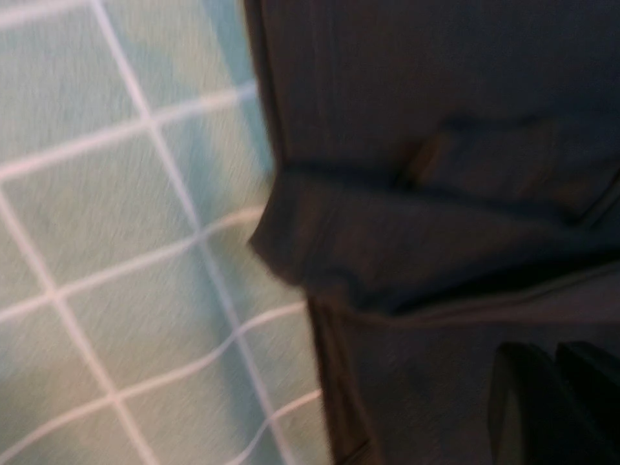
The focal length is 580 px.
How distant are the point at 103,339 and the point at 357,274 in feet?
0.28

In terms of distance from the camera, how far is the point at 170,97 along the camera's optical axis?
176 millimetres

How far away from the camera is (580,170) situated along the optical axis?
228mm

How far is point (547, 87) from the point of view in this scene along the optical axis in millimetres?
218

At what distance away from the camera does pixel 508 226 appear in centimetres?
22.2

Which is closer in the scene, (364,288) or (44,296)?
(44,296)

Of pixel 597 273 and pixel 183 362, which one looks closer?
pixel 183 362

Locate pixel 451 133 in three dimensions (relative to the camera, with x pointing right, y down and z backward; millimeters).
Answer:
(50, -35, -207)

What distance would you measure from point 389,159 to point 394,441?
0.372ft

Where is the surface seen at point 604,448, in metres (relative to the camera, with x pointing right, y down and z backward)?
(0.041, 0.030, -0.081)

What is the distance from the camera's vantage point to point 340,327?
21.4 cm

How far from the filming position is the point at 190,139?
7.11 inches

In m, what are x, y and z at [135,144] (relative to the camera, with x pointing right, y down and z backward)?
(-0.052, -0.026, -0.175)

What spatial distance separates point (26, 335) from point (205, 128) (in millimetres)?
82

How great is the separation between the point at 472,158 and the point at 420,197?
2.5cm

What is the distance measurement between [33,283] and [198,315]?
0.05 m

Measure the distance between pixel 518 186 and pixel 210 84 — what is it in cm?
12.0

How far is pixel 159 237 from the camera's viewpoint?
0.602 ft

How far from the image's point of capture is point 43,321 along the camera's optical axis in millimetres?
177

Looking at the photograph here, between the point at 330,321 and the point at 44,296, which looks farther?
the point at 330,321

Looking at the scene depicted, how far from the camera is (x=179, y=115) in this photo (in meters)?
0.18
